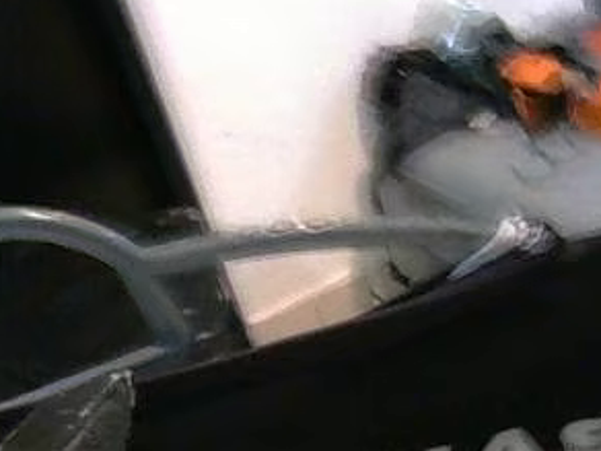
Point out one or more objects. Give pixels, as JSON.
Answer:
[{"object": "grey hanger", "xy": [19, 225]}]

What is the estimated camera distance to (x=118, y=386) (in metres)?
0.105

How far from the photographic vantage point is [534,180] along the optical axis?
1.117 m

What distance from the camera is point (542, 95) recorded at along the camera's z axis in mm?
1108

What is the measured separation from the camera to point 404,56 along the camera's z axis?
1.247 metres
